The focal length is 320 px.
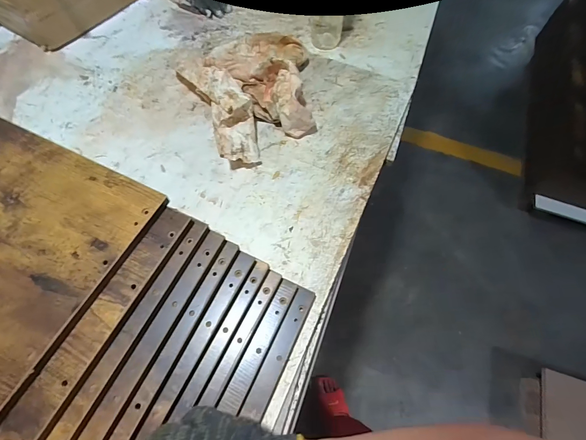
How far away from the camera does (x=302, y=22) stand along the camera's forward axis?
2.338 feet

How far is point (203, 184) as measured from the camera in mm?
501

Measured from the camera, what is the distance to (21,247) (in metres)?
0.319

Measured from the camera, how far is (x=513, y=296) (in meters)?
1.396

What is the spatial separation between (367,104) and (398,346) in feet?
3.264

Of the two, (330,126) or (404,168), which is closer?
(330,126)

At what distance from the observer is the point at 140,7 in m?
0.701

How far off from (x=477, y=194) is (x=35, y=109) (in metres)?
1.588

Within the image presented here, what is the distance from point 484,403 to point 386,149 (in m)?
1.115

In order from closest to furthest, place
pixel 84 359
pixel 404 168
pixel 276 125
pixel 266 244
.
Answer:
pixel 84 359, pixel 266 244, pixel 276 125, pixel 404 168

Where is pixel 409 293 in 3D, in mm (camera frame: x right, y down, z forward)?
(497, 314, 1345)

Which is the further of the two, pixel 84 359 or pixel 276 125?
pixel 276 125

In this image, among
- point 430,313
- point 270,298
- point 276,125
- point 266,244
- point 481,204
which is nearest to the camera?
point 270,298

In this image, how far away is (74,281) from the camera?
30.5 cm

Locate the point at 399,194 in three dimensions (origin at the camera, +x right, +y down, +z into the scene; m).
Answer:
(0.619, -0.145, 1.836)

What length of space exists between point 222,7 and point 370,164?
519 mm

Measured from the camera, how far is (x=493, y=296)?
1.389 metres

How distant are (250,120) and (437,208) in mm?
1357

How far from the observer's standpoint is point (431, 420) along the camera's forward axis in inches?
43.28

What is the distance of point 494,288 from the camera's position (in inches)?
55.51

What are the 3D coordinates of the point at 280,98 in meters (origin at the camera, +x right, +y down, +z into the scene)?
(-0.020, -0.198, 0.516)

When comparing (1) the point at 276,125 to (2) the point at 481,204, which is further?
(2) the point at 481,204

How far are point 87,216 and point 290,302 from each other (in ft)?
0.820
